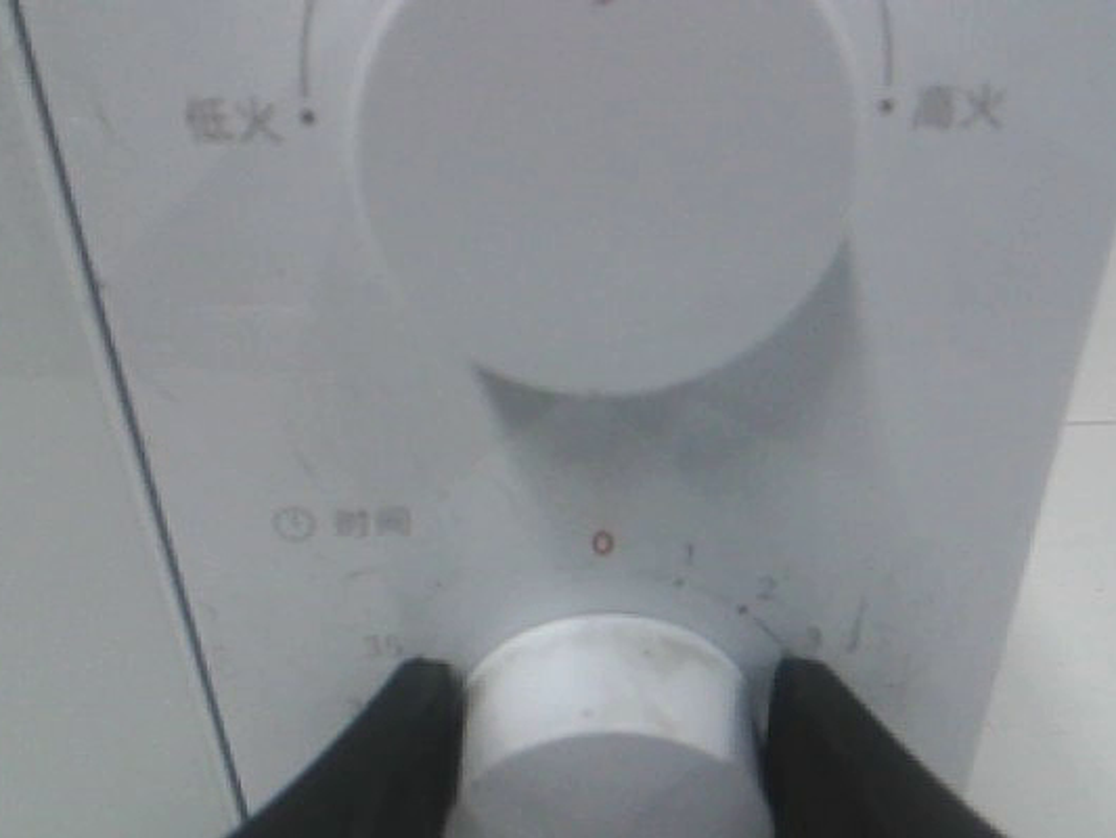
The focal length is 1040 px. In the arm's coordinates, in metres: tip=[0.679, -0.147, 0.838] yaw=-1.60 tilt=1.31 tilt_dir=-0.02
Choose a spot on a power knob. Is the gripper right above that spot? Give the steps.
Power knob: at (599, 179)
Going straight down, the gripper lands at: (607, 735)
Error right in the image ≈ -0.001 m
Error up in the image ≈ -0.006 m (measured parallel to the ground, though from here the point appears above the landing spot)
Image right, in the arm's axes = (cos(yaw), sin(yaw)) = (cos(-1.60), sin(-1.60)) = (-0.029, -1.000)
Image up, in the arm's axes = (-sin(yaw), cos(yaw)) = (1.000, -0.029)
Move = error right × image right + error up × image up = -0.001 × (-0.029, -1.000) + (-0.006) × (1.000, -0.029) = (-0.006, 0.001) m
New position = tip + move = (0.679, -0.147) + (-0.006, 0.001) = (0.673, -0.146) m
Distance to move = √((-0.006)² + 0.001²) = 0.006 m
Lined up (within 0.02 m)? 0.006 < 0.02, so yes
